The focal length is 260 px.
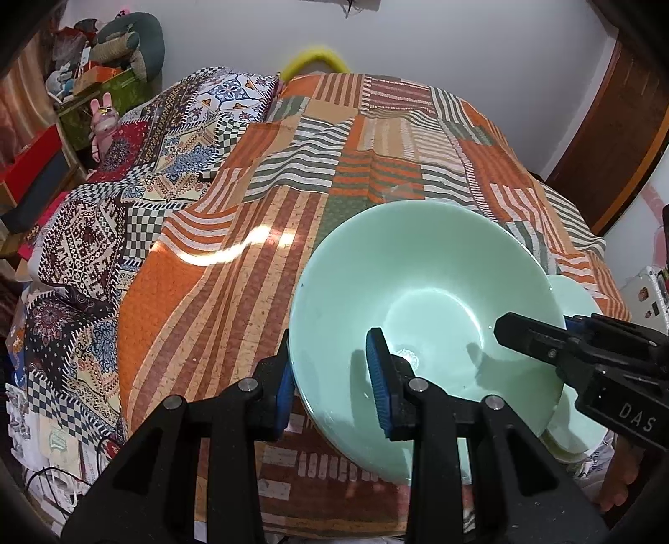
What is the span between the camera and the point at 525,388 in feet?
0.349

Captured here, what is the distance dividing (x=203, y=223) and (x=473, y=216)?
30.9cm

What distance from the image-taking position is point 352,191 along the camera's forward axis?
283mm

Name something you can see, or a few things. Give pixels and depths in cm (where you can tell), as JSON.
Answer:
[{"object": "pink rabbit toy", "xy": [102, 121]}, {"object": "mint green bowl", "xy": [426, 301], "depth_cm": 15.6}]

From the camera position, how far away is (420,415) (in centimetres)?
6.5

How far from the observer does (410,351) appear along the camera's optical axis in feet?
0.471

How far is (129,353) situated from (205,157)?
0.416 metres

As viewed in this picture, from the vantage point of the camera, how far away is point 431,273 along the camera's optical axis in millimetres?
157

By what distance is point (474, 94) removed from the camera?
3.984 feet

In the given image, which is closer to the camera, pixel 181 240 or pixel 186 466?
pixel 186 466

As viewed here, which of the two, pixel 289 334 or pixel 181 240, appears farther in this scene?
pixel 181 240

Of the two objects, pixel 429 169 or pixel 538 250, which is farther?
pixel 429 169

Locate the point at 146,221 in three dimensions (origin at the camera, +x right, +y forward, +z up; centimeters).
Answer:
(-32.9, 35.3, 8.4)

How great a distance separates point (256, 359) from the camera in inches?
6.18

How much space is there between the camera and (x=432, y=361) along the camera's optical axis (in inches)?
5.53

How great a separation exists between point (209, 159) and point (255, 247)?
33.5 cm

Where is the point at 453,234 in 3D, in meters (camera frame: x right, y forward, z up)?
(0.073, 0.147, 0.022)

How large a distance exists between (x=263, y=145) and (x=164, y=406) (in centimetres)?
45.9
